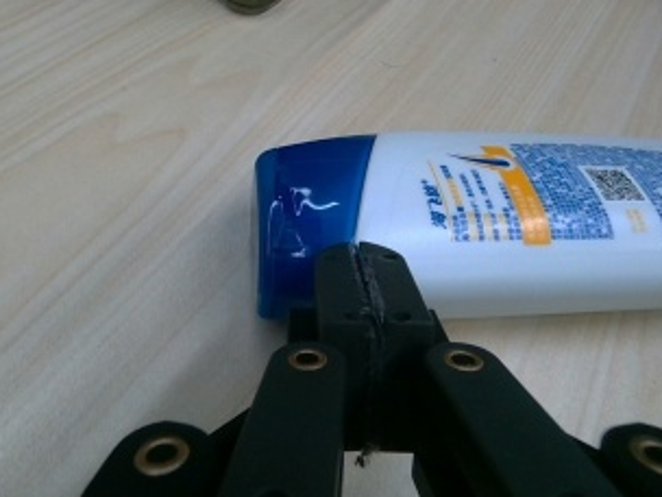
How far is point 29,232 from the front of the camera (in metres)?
0.132

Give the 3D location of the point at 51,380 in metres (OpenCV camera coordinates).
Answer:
(-0.070, 0.033, 0.114)

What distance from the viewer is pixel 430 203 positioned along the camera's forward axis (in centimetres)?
10.3

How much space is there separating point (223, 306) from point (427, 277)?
6.1cm

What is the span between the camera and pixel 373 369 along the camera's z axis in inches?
3.03

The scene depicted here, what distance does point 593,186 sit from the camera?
132mm

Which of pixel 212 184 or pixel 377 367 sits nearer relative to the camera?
pixel 377 367

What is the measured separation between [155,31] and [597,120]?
0.184 meters

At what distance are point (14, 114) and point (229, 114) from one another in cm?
7.0

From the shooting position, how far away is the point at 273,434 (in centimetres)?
5.5

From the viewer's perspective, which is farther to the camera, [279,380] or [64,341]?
[64,341]

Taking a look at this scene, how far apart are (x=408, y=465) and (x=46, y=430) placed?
0.085 metres

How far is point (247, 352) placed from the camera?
0.417 feet

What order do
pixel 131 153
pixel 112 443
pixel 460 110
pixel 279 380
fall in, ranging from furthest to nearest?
pixel 460 110, pixel 131 153, pixel 112 443, pixel 279 380

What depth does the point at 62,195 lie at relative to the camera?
140mm

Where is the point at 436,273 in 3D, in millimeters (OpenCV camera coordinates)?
(22, 5, 101)

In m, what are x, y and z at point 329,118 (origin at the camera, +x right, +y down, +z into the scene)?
(-0.001, -0.048, 0.175)

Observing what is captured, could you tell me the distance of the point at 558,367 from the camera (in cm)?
14.2

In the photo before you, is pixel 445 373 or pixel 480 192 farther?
pixel 480 192

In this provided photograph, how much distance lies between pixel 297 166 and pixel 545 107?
141 millimetres

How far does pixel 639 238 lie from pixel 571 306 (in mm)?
25

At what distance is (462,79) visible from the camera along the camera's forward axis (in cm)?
19.9

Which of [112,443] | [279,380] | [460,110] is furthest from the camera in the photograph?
[460,110]
